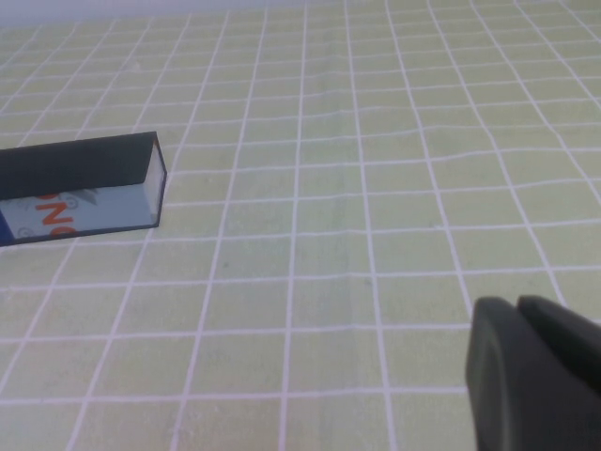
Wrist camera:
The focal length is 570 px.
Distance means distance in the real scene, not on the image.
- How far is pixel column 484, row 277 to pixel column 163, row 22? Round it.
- about 60cm
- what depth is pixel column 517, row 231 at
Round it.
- about 36cm
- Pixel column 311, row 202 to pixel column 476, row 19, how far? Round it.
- about 39cm
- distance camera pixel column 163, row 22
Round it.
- about 76cm
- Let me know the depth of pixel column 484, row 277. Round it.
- about 34cm
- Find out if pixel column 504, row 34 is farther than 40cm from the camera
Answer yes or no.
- yes
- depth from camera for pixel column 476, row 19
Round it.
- about 66cm
